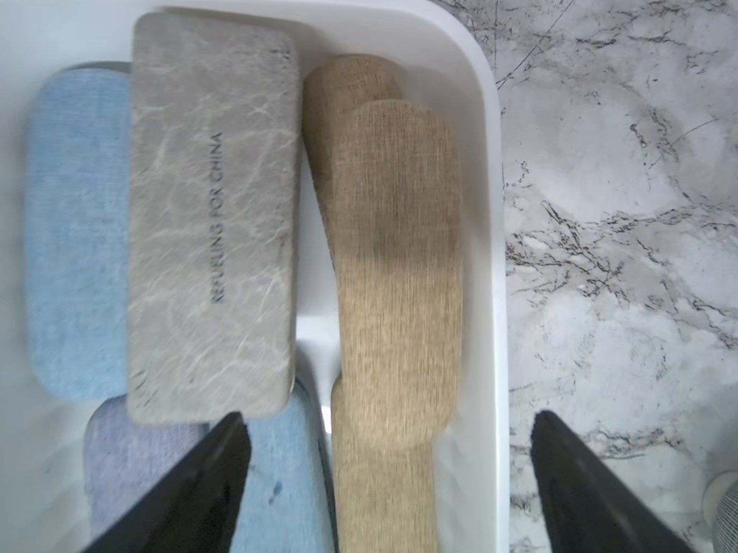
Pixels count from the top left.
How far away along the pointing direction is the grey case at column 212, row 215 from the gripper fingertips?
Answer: ~7.6 centimetres
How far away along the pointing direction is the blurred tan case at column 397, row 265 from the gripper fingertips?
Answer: ~7.6 centimetres
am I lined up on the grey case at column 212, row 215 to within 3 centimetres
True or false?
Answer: False
